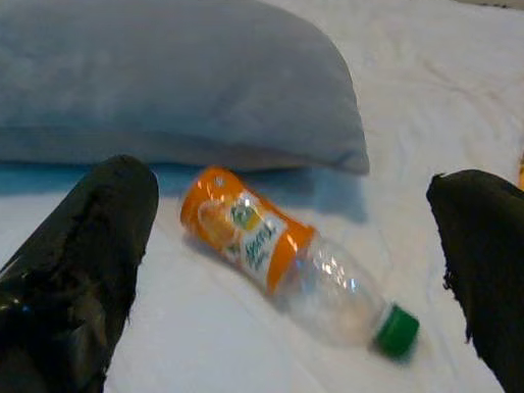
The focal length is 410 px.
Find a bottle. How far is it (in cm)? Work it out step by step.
Pixel: (302, 269)
Edges: (195, 179), (402, 355)
Size in pixels = √((402 - 195)² + (355 - 179)²) = 272 px
True size ≈ 18.3 cm
Distance = focal length · true size / size in pixels = 410 · 18.3 / 272 = 27.6 cm
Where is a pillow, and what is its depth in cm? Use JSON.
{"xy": [87, 71], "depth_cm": 31.7}
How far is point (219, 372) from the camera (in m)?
0.257
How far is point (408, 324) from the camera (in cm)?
26.2
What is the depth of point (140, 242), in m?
0.087
